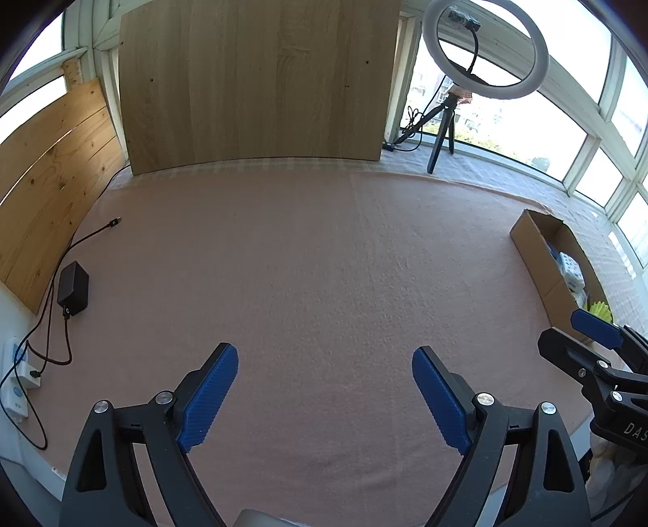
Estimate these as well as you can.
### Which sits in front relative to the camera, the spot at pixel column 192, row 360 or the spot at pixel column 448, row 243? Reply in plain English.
The closer one is the spot at pixel column 192, row 360.

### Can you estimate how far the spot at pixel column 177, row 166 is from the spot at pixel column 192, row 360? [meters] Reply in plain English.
Just about 0.415 meters.

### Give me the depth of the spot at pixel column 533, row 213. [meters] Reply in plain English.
Depth: 0.337 meters.

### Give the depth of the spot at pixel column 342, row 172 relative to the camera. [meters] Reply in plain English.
That's 0.428 meters.

